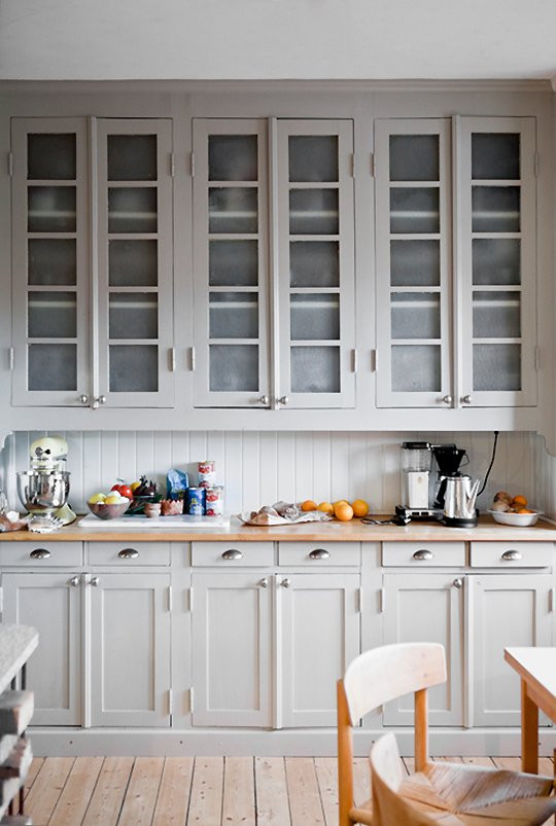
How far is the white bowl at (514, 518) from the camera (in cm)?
326.2
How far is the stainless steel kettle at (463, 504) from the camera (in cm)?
323.8
